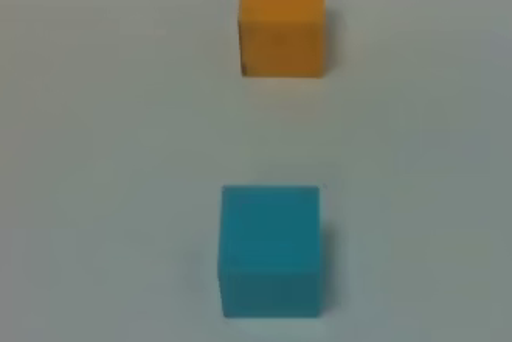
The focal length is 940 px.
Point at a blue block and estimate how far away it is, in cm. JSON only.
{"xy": [269, 223], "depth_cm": 38.2}
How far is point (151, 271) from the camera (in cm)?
41.9
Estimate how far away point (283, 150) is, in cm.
46.0
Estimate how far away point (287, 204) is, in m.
0.387
